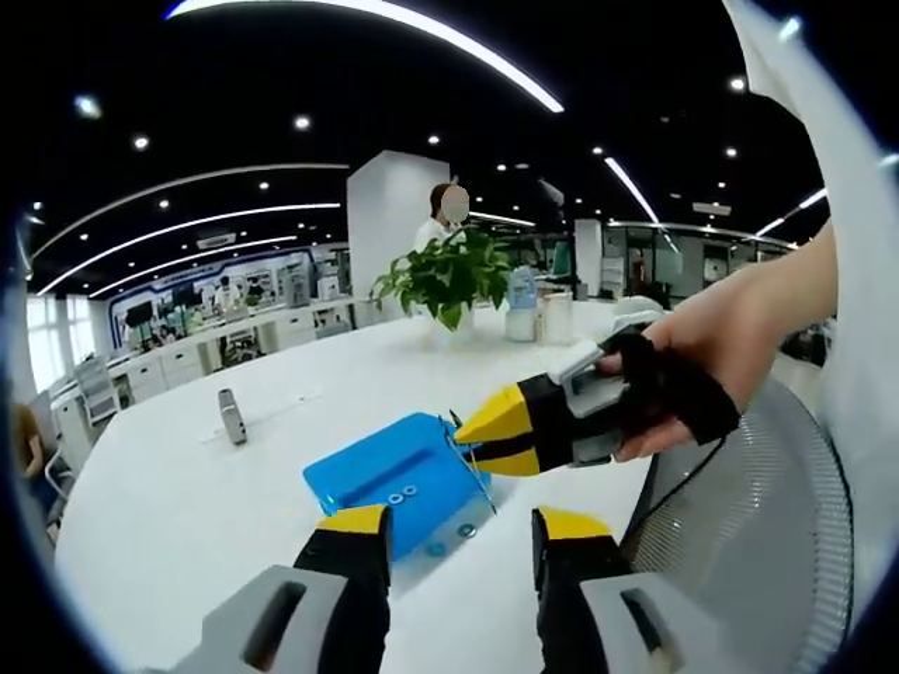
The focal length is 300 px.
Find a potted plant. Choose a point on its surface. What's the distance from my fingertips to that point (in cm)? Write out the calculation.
Where the fingertips would meet: at (473, 502), depth ≈ 11.6 cm
Potted plant: at (457, 273), depth ≈ 71.8 cm
Ahead = object depth - fingertip depth = 71.8 - 11.6 = 60.2 cm
Right of the fingertips ≈ -2.3 cm
Down from the fingertips ≈ -28.7 cm
Total distance = sqrt(ahead^2 + right^2 + down^2) = sqrt(60.2^2 + (-2.3)^2 + (-28.7)^2) = 66.7 cm
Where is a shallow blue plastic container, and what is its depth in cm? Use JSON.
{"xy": [410, 452], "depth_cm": 34.8}
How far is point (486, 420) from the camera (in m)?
0.161
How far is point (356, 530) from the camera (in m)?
0.083
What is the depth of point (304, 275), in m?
2.704
